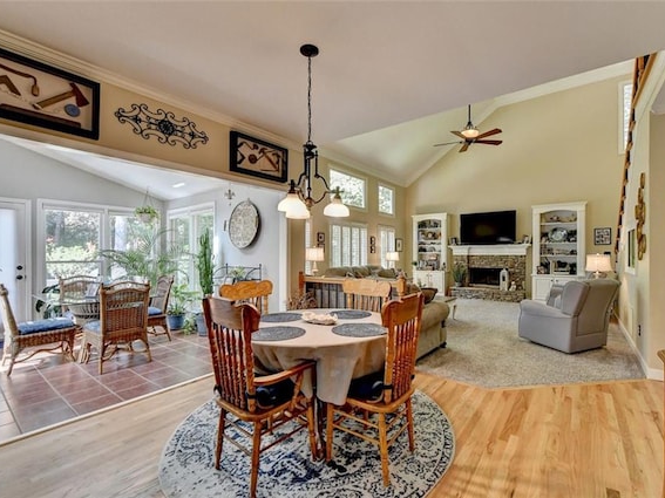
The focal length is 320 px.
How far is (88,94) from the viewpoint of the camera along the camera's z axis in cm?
266

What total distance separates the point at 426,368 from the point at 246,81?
3491mm

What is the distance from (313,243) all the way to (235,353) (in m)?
4.73

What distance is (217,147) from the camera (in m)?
3.61

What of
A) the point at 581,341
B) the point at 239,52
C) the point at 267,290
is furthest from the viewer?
the point at 581,341

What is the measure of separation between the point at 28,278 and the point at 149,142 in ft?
13.9

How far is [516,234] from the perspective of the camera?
8326 mm

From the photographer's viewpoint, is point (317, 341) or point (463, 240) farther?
point (463, 240)

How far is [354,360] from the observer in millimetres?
1967

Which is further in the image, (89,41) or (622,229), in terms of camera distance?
(622,229)

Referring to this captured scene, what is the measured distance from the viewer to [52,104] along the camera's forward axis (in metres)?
2.49

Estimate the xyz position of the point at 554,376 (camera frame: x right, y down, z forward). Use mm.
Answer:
(2381, 1371, 3351)

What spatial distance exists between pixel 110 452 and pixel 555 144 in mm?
9813

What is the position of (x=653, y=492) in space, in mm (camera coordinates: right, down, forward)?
(1785, 1353, 1713)

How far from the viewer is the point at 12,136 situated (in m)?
2.37

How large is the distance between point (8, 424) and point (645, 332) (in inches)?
239

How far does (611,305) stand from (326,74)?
4748 millimetres

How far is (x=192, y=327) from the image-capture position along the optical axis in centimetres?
559

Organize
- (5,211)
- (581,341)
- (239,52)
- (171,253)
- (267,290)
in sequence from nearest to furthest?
(239,52), (267,290), (581,341), (5,211), (171,253)

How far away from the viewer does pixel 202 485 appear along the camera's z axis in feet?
6.15

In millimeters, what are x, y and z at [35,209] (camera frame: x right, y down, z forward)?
(-4888, -658, 5475)

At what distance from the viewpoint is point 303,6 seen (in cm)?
197

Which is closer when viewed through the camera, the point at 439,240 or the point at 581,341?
the point at 581,341
